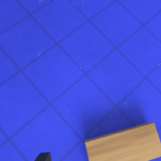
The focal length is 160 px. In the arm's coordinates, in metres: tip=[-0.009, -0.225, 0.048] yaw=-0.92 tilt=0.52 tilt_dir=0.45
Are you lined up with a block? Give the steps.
Block: pixel (126, 145)
Going straight down, the gripper lands at: (112, 148)
Gap right in the picture: about 0.013 m
Gap up in the picture: about 0.003 m
Picture right, in the arm's axes = (cos(yaw), sin(yaw)) = (cos(-0.92), sin(-0.92)) = (0.606, -0.796)
Picture up, in the arm's axes = (-sin(yaw), cos(yaw)) = (0.796, 0.606)
Move = gap right * picture right + gap up * picture up = 0.013 * (0.606, -0.796) + 0.003 * (0.796, 0.606) = (0.010, -0.009) m
Goal = tip + move = (-0.009, -0.225) + (0.010, -0.009) = (0.001, -0.234) m
Length of the move = sqrt(0.010^2 + (-0.009)^2) = 0.013 m
Lined up (within 0.02 m)? 0.013 < 0.02, so yes
